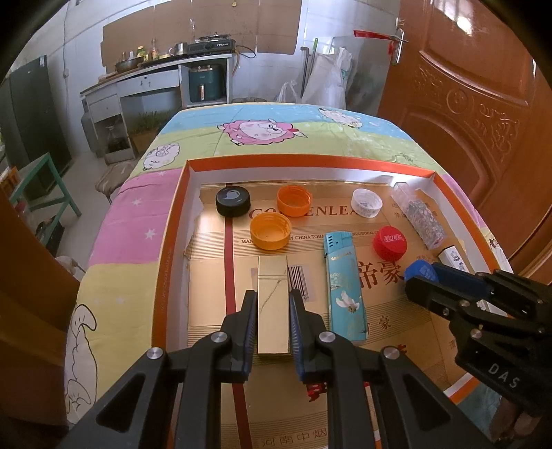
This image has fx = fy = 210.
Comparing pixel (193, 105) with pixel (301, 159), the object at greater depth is pixel (193, 105).
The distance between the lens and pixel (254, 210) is 18.0 centimetres.
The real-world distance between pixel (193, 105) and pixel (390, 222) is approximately 157.6 centimetres.
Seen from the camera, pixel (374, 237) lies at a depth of 16.9 centimetres.
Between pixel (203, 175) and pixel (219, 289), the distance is 11.2 centimetres.
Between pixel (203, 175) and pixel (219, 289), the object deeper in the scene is pixel (203, 175).
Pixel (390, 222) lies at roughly 18.2 centimetres from the camera.
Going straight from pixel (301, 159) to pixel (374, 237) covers 9.8 centimetres.
